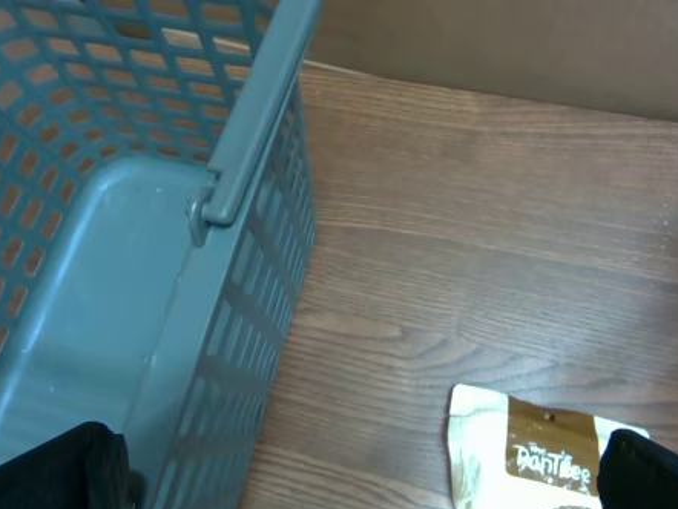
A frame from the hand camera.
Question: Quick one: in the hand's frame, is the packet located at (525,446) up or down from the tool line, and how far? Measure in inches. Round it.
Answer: For the arm to point straight at the packet located at (525,446), its up/down shift in the end effector's frame is 8 inches down.

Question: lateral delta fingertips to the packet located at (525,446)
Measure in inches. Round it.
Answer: Roughly 5 inches to the right for the packet located at (525,446).

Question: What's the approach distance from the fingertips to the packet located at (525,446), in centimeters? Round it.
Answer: Around 20 centimeters forward.

